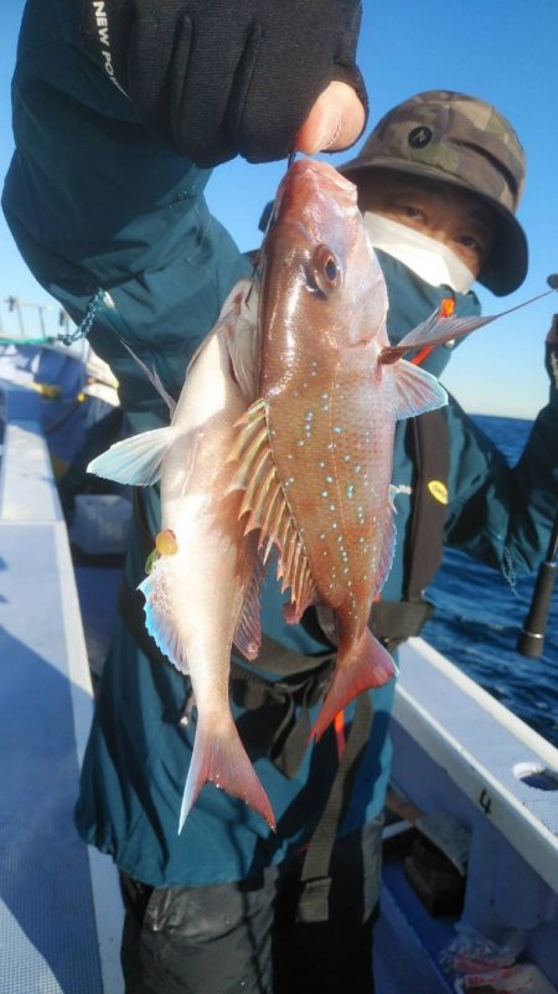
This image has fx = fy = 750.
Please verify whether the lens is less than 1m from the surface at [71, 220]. yes
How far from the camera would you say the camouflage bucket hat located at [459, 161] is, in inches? 32.9in
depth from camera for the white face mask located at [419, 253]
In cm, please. 84.8cm
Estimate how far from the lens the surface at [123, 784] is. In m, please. 0.724m
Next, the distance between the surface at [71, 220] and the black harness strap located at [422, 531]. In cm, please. 47.5cm
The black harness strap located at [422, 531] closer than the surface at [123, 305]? no
